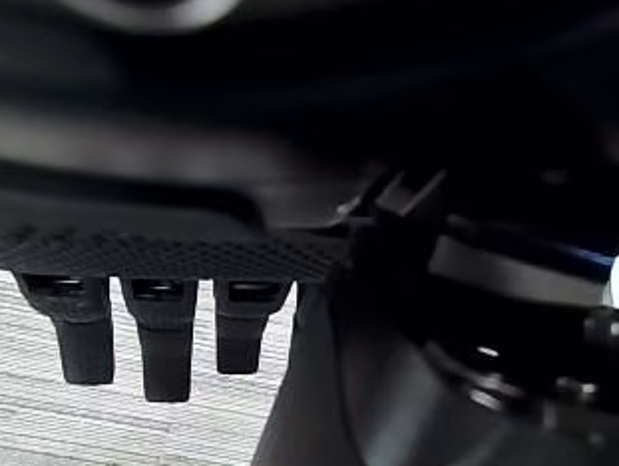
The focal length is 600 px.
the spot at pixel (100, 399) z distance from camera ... 57.8 centimetres
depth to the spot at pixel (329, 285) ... 7.7 centimetres
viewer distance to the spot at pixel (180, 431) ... 58.4 centimetres
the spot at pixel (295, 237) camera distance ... 7.5 centimetres
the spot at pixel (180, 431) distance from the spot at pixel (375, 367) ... 56.8 centimetres
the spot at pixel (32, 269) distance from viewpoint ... 8.5 centimetres
